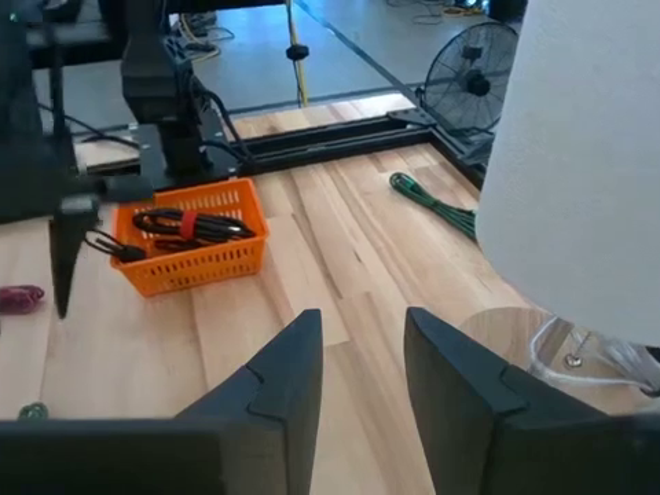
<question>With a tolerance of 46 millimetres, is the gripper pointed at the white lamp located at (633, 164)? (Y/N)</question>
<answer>N</answer>
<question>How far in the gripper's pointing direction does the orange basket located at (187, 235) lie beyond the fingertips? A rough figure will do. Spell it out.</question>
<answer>three hundred forty-nine millimetres</answer>
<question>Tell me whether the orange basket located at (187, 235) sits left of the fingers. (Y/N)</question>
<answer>Y</answer>
